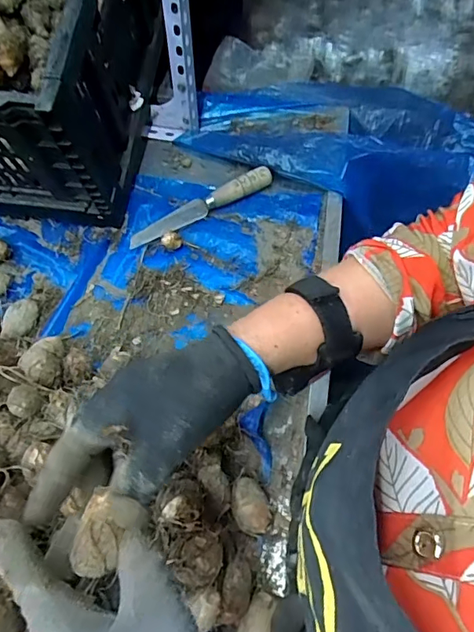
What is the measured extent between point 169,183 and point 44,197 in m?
0.167

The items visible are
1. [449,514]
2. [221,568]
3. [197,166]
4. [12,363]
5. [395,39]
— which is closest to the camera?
[449,514]

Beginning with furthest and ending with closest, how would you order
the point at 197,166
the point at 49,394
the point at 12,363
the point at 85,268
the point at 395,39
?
1. the point at 395,39
2. the point at 197,166
3. the point at 85,268
4. the point at 12,363
5. the point at 49,394

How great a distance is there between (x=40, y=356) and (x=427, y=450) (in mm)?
393

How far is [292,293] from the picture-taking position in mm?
325

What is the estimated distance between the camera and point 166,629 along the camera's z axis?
0.237 metres

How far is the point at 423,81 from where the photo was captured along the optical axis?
107.4 centimetres

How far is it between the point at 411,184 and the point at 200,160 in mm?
300

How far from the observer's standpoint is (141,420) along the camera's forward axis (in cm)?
27.9

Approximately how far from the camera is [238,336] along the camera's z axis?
30.5 cm

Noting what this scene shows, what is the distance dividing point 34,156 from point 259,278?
11.18 inches

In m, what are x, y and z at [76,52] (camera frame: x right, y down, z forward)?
(-0.153, -0.251, 0.448)

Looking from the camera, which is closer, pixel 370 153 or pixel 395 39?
pixel 370 153

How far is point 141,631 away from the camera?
23.5 cm

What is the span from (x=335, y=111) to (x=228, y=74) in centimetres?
45.1

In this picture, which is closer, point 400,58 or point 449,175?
point 449,175

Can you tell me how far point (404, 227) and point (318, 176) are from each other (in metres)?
0.307

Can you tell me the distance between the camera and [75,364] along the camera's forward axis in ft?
1.611

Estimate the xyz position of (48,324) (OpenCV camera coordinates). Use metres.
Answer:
(-0.224, 0.010, 0.558)

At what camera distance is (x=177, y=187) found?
655 mm

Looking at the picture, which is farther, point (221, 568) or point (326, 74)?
point (326, 74)

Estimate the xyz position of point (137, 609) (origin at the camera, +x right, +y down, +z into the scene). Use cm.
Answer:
(-5.1, 15.0, 24.0)

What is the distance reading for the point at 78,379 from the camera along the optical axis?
49.3cm
